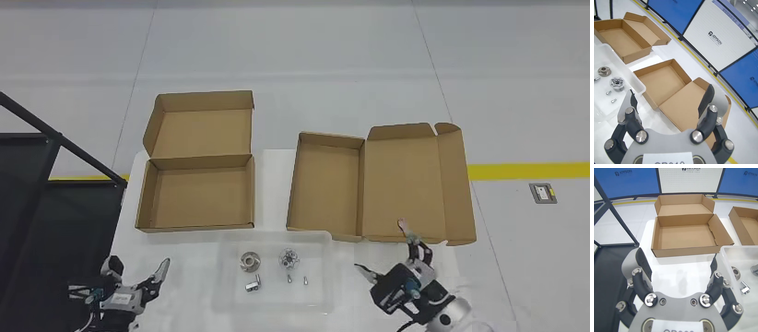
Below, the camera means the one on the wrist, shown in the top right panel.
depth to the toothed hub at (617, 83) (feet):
1
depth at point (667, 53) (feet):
5
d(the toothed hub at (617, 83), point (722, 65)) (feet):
7
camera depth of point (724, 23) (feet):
4
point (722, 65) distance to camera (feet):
6
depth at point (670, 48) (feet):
6
